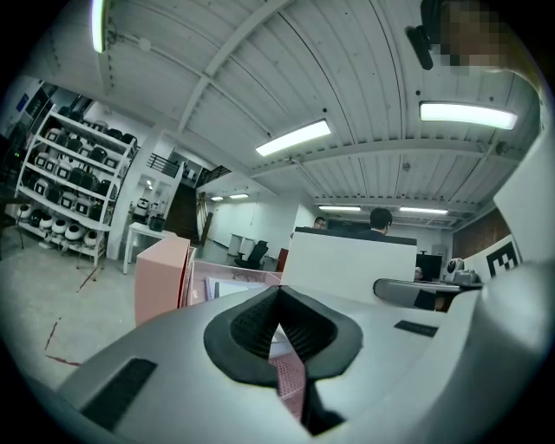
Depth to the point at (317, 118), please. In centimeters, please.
approx. 150.3 centimeters

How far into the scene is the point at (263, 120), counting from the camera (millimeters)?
approx. 1746 millimeters

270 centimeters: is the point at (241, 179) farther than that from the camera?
yep

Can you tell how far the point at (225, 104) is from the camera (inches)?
approx. 59.3 inches

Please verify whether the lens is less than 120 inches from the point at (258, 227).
nope

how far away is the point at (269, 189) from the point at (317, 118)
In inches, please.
approx. 103.4 inches

